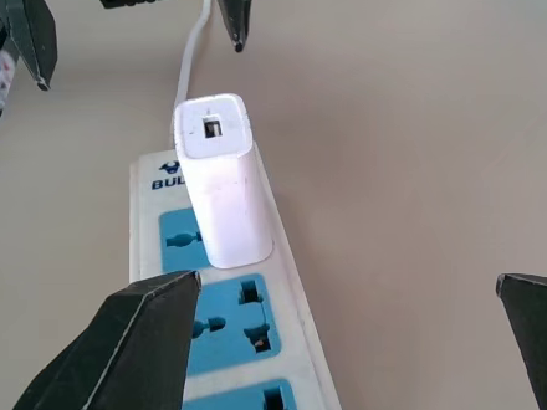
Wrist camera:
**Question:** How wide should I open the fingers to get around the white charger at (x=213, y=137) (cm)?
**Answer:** 2.3

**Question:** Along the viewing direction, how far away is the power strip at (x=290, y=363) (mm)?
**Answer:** 149

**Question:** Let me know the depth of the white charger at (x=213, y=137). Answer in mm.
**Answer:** 155

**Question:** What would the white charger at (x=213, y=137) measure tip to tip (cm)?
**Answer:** 5.9

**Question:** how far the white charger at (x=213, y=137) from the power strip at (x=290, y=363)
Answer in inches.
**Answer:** 2.9

